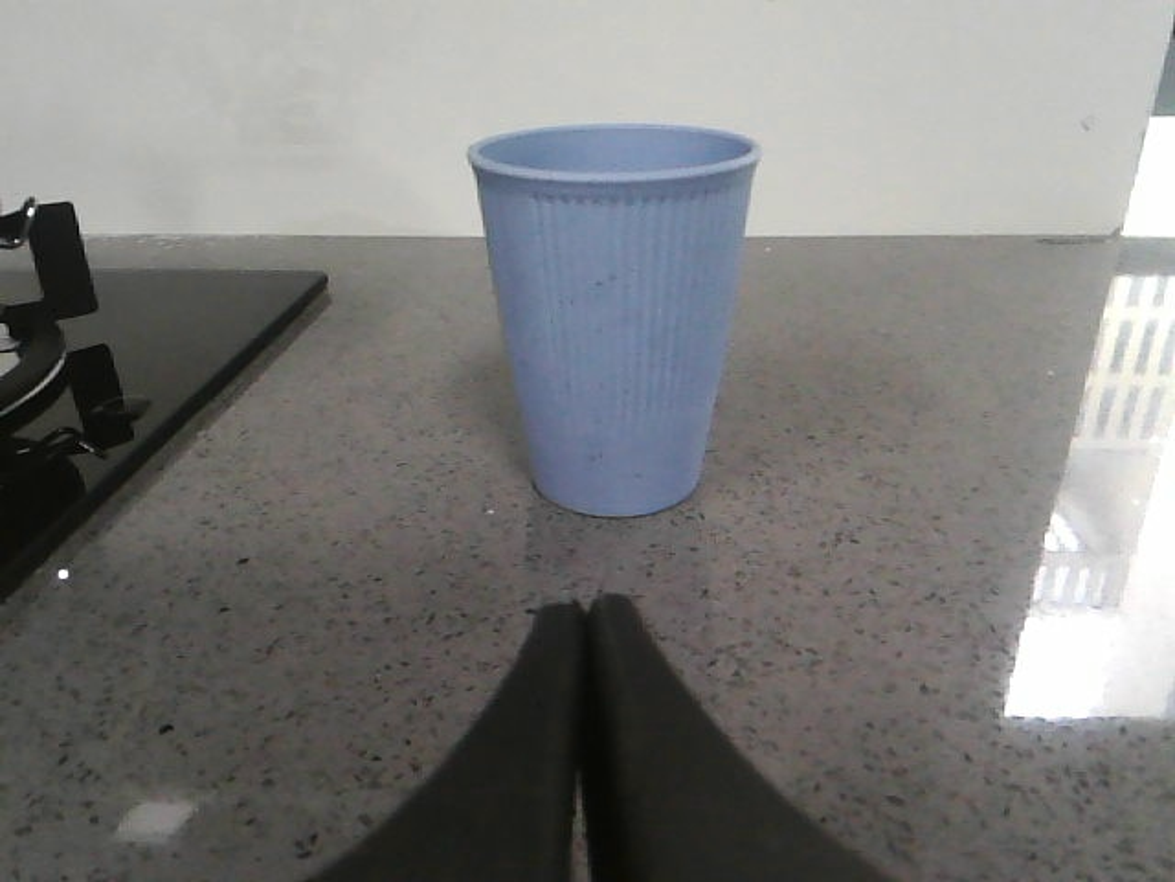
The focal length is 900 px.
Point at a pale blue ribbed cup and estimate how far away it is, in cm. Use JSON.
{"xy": [614, 221], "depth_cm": 22.7}
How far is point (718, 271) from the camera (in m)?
0.246
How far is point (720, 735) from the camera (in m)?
0.076
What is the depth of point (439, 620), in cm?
23.7
